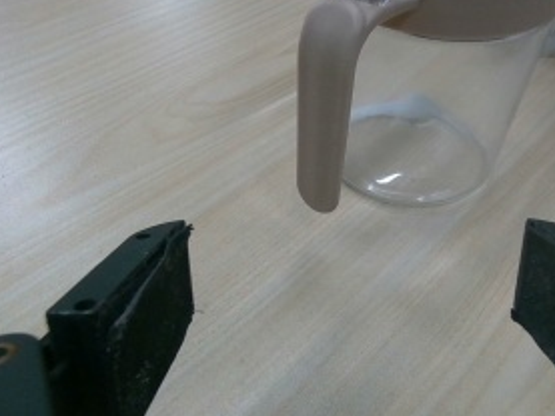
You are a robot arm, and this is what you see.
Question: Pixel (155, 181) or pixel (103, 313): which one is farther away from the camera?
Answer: pixel (155, 181)

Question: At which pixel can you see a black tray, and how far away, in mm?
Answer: not in view

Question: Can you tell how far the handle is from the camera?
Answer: 121 millimeters

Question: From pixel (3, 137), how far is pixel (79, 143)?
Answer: 40 millimeters

